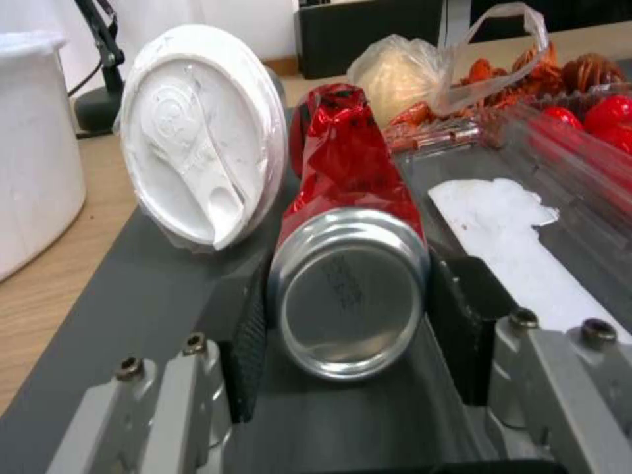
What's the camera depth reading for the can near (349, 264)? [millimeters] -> 99
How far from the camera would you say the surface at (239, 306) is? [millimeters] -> 94
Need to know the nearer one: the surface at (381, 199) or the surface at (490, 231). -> surface at (381, 199)
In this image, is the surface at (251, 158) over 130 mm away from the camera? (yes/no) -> Yes.
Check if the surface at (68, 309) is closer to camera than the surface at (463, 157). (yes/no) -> Yes.
